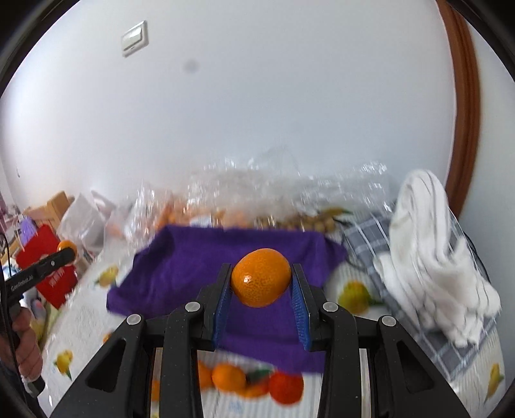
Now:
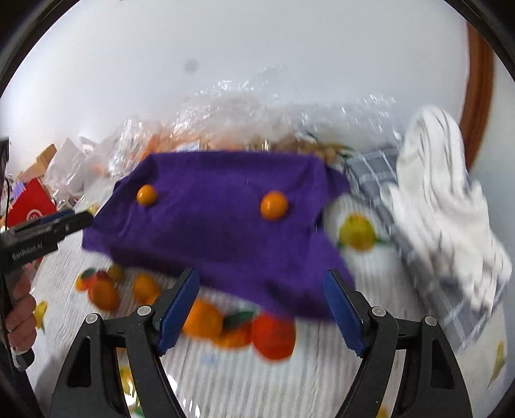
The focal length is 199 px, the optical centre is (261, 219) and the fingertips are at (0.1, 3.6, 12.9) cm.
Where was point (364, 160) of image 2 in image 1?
[360, 230]
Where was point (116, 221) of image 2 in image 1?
[140, 290]
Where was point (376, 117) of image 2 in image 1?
[369, 192]
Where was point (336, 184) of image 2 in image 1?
[335, 254]
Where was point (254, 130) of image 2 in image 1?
[261, 206]
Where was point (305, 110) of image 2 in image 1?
[306, 189]
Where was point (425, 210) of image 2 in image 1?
[411, 274]
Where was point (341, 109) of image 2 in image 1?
[338, 187]
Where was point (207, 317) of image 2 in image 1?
[232, 375]
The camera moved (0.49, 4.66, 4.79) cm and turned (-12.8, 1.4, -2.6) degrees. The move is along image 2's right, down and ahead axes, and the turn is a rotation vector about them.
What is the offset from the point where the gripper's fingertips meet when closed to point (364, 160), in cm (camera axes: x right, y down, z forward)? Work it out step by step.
In image 1: (360, 230)
Lens distortion: too large to triangulate
Depth by eye ≈ 26.6 cm
Right of the camera ≈ 15.9 cm
Down from the camera ≈ -9.1 cm
From the fingertips = (right, down, depth) − fingertips = (15.9, -9.1, 26.6) − (0.1, 3.6, 12.9) = (15.8, -12.7, 13.7) cm
Is that point where the fingertips would close? no
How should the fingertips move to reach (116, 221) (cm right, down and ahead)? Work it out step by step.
In image 1: (140, 290)
Lens distortion: too large to triangulate
Depth by eye ≈ 25.6 cm
Right of the camera ≈ -23.3 cm
Down from the camera ≈ 0.4 cm
From the fingertips = (right, down, depth) − fingertips = (-23.3, 0.4, 25.6) − (0.1, 3.6, 12.9) = (-23.4, -3.2, 12.7) cm
Is that point where the fingertips would close? no
